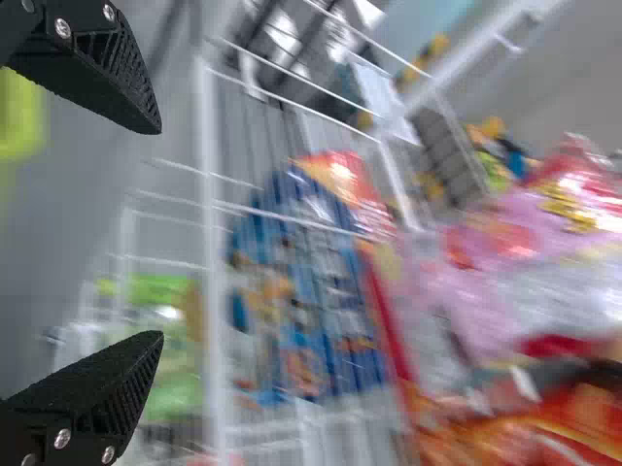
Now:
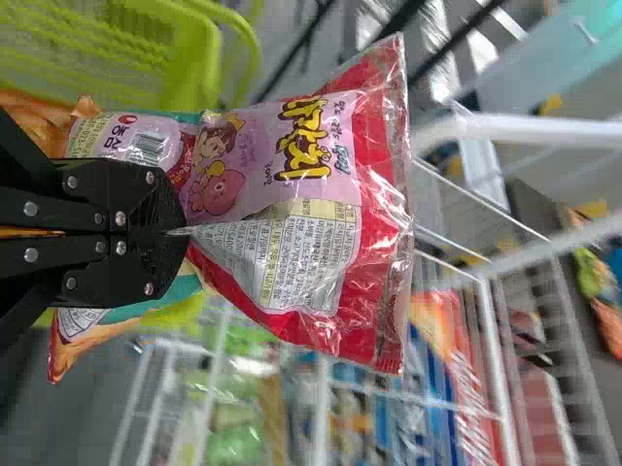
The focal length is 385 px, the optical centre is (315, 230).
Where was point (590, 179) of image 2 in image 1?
[481, 100]
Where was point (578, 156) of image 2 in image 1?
[469, 83]
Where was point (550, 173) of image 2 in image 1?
[448, 104]
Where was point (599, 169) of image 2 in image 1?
[487, 89]
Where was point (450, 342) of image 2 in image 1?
[356, 191]
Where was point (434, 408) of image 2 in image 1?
[350, 250]
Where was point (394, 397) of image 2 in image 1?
[309, 252]
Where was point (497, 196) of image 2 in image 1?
[405, 133]
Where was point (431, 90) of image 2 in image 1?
[331, 56]
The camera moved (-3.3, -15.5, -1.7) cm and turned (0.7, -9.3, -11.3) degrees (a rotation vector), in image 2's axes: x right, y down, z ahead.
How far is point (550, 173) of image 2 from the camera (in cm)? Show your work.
In image 1: (448, 104)
Lens distortion: small
Without the rotation = (448, 104) rotated by (-0.7, 9.3, 11.3) degrees = (546, 136)
Disparity in y = 136 − 173 = -37 px
Pixels from centre = 136 − 230 = -94 px
Depth = (focal length × move down − pixels from centre × move ahead) / disparity = (385 × (-15.5) − (-94) × (-1.7)) / (-37) = (-5967.5 − 159.8) / (-37) = -6127.3 / (-37) = 165.6 cm
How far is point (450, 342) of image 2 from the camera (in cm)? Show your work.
In image 1: (356, 191)
Lens distortion: small
Without the rotation = (356, 191) rotated by (-0.7, 9.3, 11.3) degrees = (427, 210)
Disparity in y = 210 − 342 = -132 px
Pixels from centre = 210 − 230 = -20 px
Depth = (focal length × move down − pixels from centre × move ahead) / disparity = (385 × (-15.5) − (-20) × (-1.7)) / (-132) = (-5967.5 − 34) / (-132) = -6001.5 / (-132) = 45.5 cm
